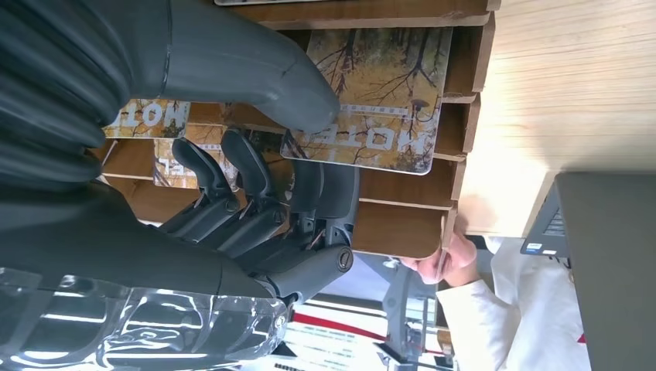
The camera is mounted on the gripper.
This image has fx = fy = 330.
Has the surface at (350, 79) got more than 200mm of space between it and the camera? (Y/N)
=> N
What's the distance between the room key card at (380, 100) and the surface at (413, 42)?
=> 2.6cm
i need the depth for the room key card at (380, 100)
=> 13.0cm
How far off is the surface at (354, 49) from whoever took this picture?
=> 13.7cm
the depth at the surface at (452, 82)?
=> 12.6cm
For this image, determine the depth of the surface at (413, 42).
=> 13.0cm
